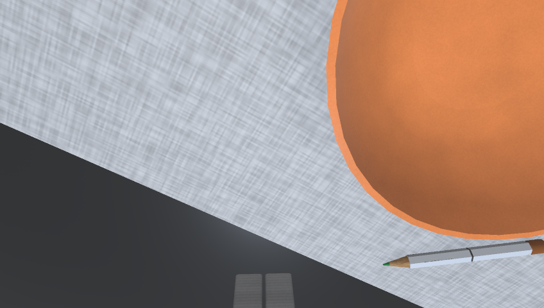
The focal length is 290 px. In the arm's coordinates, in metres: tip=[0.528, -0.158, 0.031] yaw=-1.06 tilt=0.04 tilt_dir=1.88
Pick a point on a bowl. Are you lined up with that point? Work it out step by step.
Bowl: pixel (443, 111)
Where the gripper would land: (268, 172)
Gap right in the picture ≈ 0.089 m
Gap up in the picture ≈ 0.040 m
Picture right, in the arm's axes = (cos(yaw), sin(yaw)) = (cos(-1.06), sin(-1.06)) = (0.489, -0.872)
Picture up, in the arm's axes = (-sin(yaw), cos(yaw)) = (0.872, 0.489)
Move = gap right * picture right + gap up * picture up = 0.089 * (0.489, -0.872) + 0.040 * (0.872, 0.489) = (0.078, -0.058) m
New position = tip + move = (0.528, -0.158) + (0.078, -0.058) = (0.606, -0.216) m
Distance to move = sqrt(0.078^2 + (-0.058)^2) = 0.097 m
Lined up (within 0.02 m)? 0.097 >= 0.02, so no
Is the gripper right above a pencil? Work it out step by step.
Pencil: pixel (470, 254)
Where the gripper would land: (268, 172)
Gap right in the picture ≈ 0.132 m
Gap up in the picture ≈ -0.058 m
Picture right, in the arm's axes = (cos(yaw), sin(yaw)) = (cos(-1.06), sin(-1.06)) = (0.489, -0.872)
Picture up, in the arm's axes = (-sin(yaw), cos(yaw)) = (0.872, 0.489)
Move = gap right * picture right + gap up * picture up = 0.132 * (0.489, -0.872) + (-0.058) * (0.872, 0.489) = (0.014, -0.143) m
New position = tip + move = (0.528, -0.158) + (0.014, -0.143) = (0.542, -0.301) m
Distance to move = sqrt(0.014^2 + (-0.143)^2) = 0.144 m
Lined up (within 0.02 m)? 0.144 >= 0.02, so no
